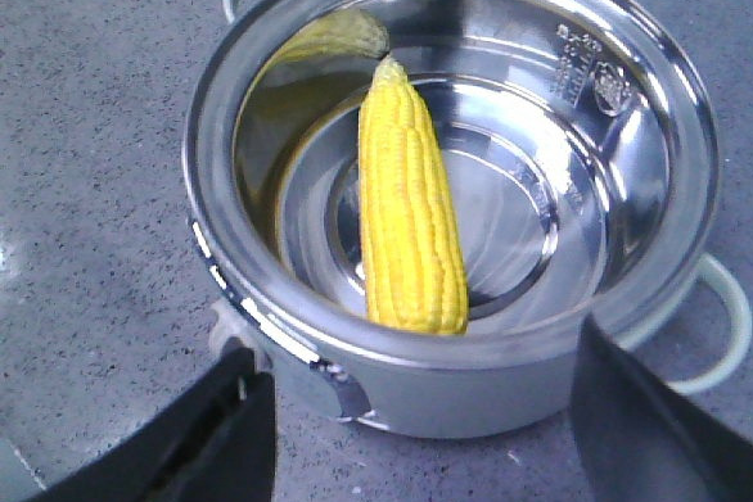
Looking at the picture, is the corn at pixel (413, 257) down or up from the pot at pixel (572, 114)? Just say which. Answer: down
Comparing the gripper with the pot at pixel (572, 114), is the gripper the one farther to the right? (yes/no) Answer: no
In the picture, would the pot at pixel (572, 114) be moved right or left to get to the corn? Answer: left
Moving forward 40 cm, would the gripper's fingertips go farther than the corn? (yes/no) Answer: yes
